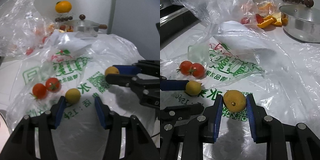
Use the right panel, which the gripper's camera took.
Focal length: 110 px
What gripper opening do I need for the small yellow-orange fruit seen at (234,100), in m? 0.023
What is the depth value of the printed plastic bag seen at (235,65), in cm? 20.6
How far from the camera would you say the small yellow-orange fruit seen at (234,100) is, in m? 0.109
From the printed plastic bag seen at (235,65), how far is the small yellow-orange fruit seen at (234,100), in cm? 10.4
